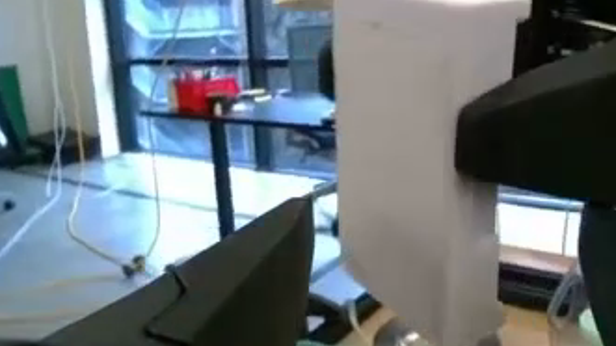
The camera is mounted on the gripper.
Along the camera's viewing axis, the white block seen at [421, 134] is 0.10 m out.
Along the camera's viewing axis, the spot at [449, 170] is 0.10 m out.
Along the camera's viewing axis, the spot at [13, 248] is 3.26 m out.
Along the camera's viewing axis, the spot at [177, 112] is 2.67 m out.
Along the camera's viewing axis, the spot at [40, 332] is 2.45 m out.
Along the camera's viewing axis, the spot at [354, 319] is 0.67 m out.
